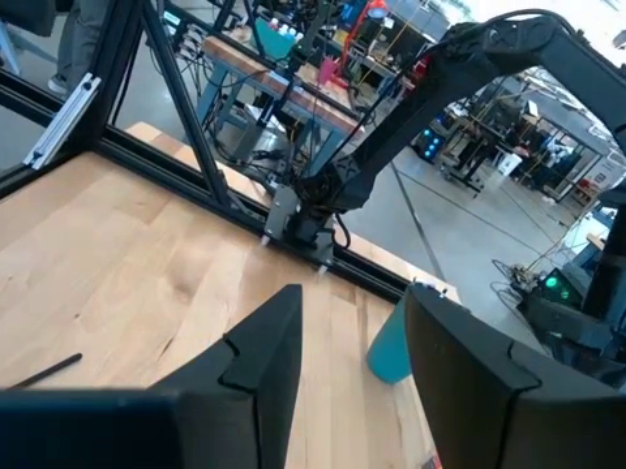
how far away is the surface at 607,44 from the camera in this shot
4.368 m
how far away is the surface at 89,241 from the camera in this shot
0.486 m
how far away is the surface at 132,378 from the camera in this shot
0.381 m
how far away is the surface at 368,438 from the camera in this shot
0.468 m
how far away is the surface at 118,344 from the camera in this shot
0.402 m
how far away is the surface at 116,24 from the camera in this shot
0.553 m
